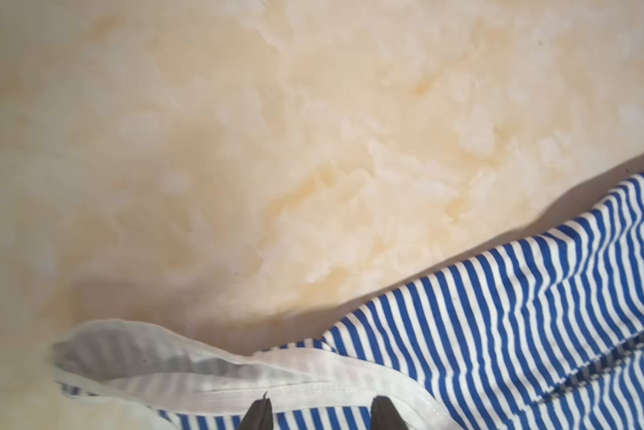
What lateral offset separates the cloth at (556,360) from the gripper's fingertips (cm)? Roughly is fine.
right: 16

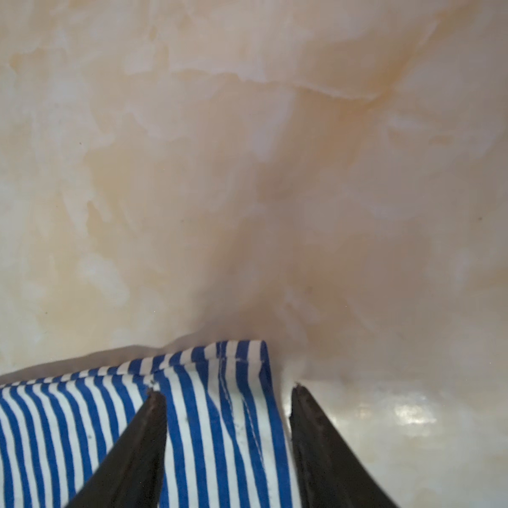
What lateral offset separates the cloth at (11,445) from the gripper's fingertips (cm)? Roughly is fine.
left: 10

